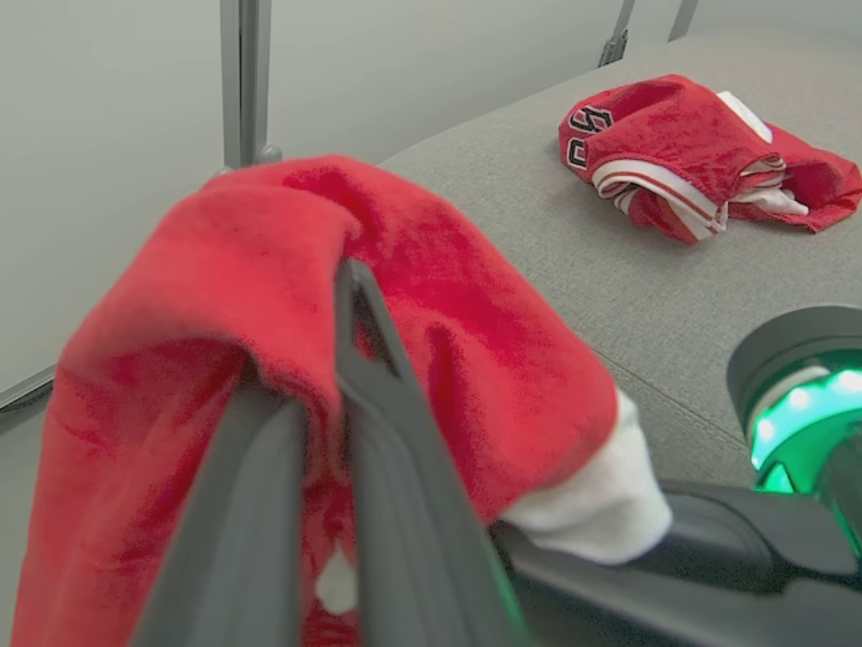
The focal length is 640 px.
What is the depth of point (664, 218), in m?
0.471
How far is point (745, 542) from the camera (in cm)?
9.4
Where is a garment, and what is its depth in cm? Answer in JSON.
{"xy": [665, 142], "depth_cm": 44.5}
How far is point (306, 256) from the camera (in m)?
0.088
